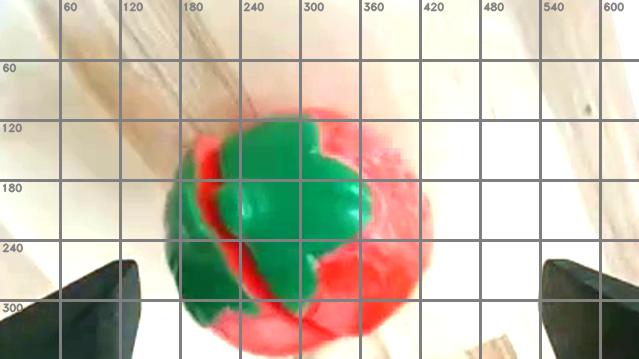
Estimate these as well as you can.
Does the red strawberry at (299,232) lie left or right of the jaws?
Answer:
left
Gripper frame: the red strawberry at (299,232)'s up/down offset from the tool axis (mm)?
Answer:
up 16
